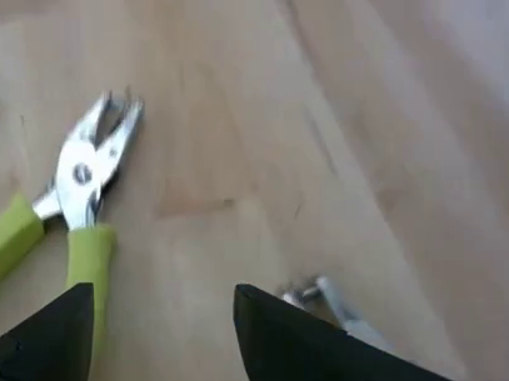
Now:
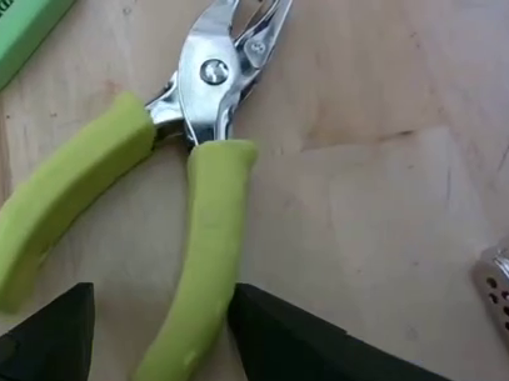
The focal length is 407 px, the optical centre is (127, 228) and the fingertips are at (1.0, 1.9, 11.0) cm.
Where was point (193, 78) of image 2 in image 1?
[67, 179]
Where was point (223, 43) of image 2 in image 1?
[88, 150]
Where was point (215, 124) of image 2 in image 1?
[85, 214]
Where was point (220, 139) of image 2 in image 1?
[88, 225]
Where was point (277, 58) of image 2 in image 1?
[132, 154]
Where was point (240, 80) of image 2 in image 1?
[101, 179]
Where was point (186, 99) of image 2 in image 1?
[63, 196]
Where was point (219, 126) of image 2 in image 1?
[87, 215]
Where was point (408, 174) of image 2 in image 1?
[229, 233]
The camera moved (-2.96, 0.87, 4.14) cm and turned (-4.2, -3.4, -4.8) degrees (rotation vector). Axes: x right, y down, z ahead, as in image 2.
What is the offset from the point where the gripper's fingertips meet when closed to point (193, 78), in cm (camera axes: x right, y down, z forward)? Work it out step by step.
Same point in image 1: (67, 179)
Lens distortion: small
Corrected for the turn = (67, 179) rotated by (4.2, 3.4, 4.8) degrees = (96, 145)
Disparity in x = 96 - 193 = -97 px
Pixels from centre = 96 - 127 = -31 px
Depth = (focal length × move right - pixels from centre × move ahead) / disparity = (407 × (-2.96) - (-31) × 4.14) / (-97) = (-1204.72 - (-128.34)) / (-97) = -1076.38 / (-97) = 11.1 cm
Right of the camera = (x - centre x) × depth / focal length = (193 - 127) × 11.1 / 407 = 1.8 cm
Down from the camera = (y - centre y) × depth / focal length = (78 - 228) × 11.1 / 407 = -4.1 cm
From the fingertips = (right, down, depth) - fingertips = (1.8, -4.1, 11.1) - (1.0, 1.9, 11.0) = (0.8, -6.0, 0.1) cm
Would closing now pinch that exact spot? no
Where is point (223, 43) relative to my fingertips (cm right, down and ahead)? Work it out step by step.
Same point in image 1: (88, 150)
Lens distortion: small
Corrected for the turn = (88, 150) rotated by (4.2, 3.4, 4.8) degrees = (120, 117)
Disparity in x = 120 - 223 = -103 px
Pixels from centre = 120 - 127 = -7 px
Depth = (focal length × move right - pixels from centre × move ahead) / disparity = (407 × (-2.96) - (-7) × 4.14) / (-103) = (-1204.72 - (-28.98)) / (-103) = -1175.74 / (-103) = 11.4 cm
Right of the camera = (x - centre x) × depth / focal length = (223 - 127) × 11.4 / 407 = 2.7 cm
Down from the camera = (y - centre y) × depth / focal length = (43 - 228) × 11.4 / 407 = -5.2 cm
From the fingertips = (right, down, depth) - fingertips = (2.7, -5.2, 11.4) - (1.0, 1.9, 11.0) = (1.7, -7.1, 0.4) cm
Would closing now pinch that exact spot? no
